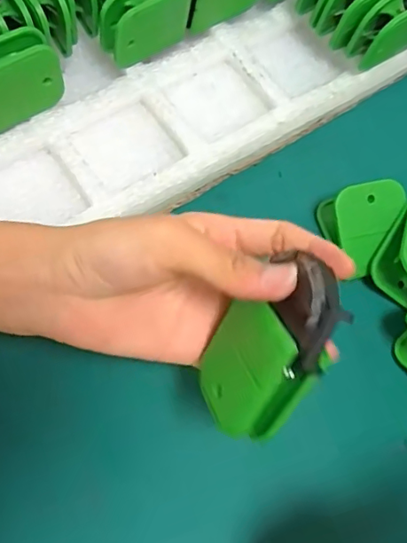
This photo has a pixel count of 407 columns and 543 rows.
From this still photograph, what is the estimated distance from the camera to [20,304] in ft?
0.782

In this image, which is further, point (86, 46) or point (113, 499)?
point (86, 46)

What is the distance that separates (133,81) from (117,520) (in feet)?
0.818

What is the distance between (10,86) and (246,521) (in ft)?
0.837

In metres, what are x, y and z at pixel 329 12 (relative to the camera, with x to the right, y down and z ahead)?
(0.080, -0.168, 0.348)

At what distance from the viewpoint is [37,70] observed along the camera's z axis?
0.929 feet

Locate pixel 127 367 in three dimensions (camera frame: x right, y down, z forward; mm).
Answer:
(-42, 50, 292)

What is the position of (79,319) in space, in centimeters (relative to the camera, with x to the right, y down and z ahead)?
(-5.6, 2.0, 23.9)

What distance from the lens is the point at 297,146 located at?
0.374 meters

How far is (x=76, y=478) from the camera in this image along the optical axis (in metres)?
0.277

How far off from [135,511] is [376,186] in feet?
0.742

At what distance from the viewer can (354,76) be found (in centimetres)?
36.2

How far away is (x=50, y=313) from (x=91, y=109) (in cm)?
14.6

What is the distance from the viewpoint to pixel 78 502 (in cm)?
27.5

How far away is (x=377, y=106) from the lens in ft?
1.324

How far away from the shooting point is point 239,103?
350 millimetres

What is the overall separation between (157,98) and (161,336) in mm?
158

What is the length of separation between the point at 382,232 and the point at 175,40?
177 mm

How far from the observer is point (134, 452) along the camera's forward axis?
0.283 meters
